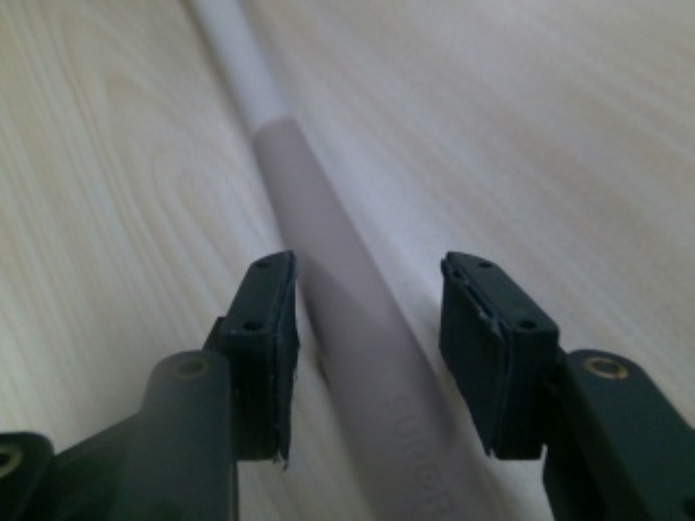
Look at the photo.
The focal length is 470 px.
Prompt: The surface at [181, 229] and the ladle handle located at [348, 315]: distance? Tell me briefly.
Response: 6.4 centimeters or so.

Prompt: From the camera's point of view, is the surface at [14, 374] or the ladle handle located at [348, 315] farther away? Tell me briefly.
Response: It would be the surface at [14, 374].

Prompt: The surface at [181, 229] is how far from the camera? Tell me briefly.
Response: About 13.6 centimeters from the camera.

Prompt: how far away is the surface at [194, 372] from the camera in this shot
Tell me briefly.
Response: The camera is 6.8 centimeters from the surface at [194, 372].

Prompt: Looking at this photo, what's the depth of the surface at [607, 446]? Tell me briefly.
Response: That's 5.4 centimeters.

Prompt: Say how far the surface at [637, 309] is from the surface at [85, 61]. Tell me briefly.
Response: Close to 19.4 centimeters.

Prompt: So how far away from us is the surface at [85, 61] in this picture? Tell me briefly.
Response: It's roughly 16.7 centimeters from the lens.

